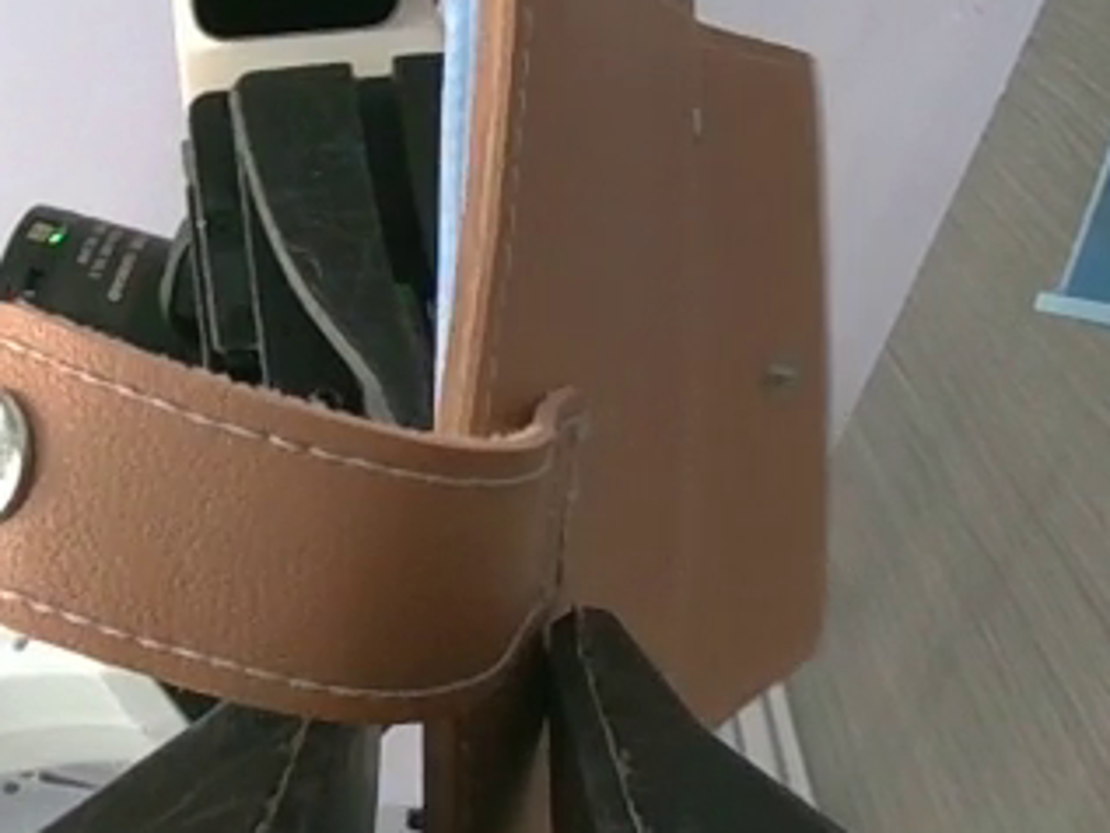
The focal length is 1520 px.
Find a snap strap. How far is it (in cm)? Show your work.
Location: (225, 523)
Edges: (205, 694), (253, 390)
Size in the image = √((253 - 205)² + (694 - 390)²) = 308 px
True size ≈ 2.1 cm
Distance = focal length × true size / size in the image = 1520 × 2.1 / 308 = 10.4 cm
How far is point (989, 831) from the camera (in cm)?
46.6
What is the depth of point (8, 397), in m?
0.10
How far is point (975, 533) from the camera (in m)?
0.54
